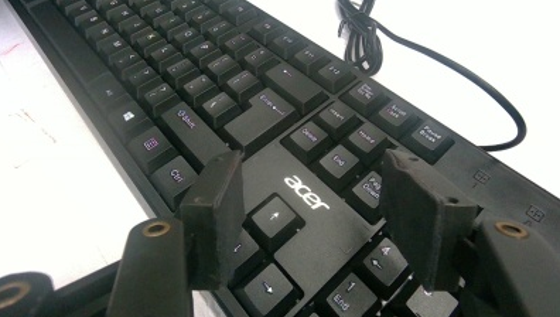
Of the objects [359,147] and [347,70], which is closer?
[359,147]

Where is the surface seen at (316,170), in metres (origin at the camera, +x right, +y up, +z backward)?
(0.016, -0.005, -0.137)

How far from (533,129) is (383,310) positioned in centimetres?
14.2

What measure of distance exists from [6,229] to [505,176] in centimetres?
22.7

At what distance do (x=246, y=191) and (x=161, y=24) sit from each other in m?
0.135

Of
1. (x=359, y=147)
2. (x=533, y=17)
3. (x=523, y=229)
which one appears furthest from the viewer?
(x=533, y=17)

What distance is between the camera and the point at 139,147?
0.146m

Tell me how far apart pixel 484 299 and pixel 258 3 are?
25.2 cm

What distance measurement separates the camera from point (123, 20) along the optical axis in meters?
0.206

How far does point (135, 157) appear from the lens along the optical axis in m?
0.145

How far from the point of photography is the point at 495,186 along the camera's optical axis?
0.129 m

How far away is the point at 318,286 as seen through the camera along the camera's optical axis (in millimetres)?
111

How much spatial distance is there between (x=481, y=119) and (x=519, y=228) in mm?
133

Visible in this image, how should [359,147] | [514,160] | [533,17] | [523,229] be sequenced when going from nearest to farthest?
[523,229] → [359,147] → [514,160] → [533,17]

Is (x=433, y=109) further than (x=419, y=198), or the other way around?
(x=433, y=109)

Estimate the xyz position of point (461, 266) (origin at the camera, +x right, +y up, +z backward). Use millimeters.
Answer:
(40, -24, -67)

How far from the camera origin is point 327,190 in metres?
0.132

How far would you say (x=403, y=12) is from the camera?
238 mm

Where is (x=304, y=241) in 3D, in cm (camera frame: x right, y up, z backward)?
(1.0, -3.2, -12.1)

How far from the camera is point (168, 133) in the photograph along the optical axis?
0.154m

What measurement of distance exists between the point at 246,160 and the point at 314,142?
3.2 cm

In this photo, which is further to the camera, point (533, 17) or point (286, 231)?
point (533, 17)

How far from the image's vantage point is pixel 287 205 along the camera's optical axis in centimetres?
12.9
